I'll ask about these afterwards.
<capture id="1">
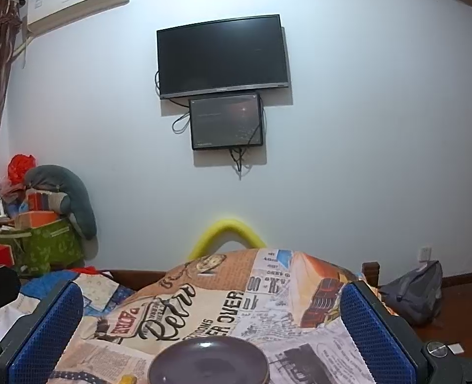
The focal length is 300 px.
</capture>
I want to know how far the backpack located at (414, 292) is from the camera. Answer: 1.33 m.
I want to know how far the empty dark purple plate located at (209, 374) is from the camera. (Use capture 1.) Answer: 0.43 m.
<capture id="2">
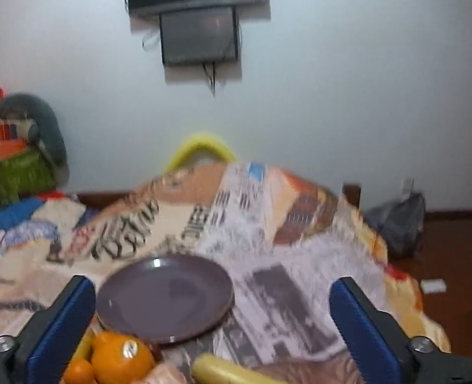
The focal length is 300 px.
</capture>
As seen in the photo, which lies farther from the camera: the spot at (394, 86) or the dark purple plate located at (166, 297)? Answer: The spot at (394, 86).
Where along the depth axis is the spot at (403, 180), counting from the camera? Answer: 1.69 m.
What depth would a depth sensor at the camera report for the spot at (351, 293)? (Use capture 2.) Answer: 0.10 m.
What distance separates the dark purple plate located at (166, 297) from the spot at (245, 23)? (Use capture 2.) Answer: 1.45 m.
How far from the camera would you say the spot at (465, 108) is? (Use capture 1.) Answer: 1.50 m.
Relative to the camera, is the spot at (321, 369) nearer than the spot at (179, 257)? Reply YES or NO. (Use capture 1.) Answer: YES.
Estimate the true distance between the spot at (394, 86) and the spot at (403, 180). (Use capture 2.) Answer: 0.56 m.
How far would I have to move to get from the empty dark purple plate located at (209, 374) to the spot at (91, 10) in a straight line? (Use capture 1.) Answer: 2.21 m.
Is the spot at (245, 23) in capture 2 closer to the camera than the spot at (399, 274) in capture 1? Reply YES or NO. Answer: YES.
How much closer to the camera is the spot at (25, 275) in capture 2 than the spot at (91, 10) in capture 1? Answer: 1.23 m.
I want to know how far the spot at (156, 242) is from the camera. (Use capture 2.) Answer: 0.61 m.
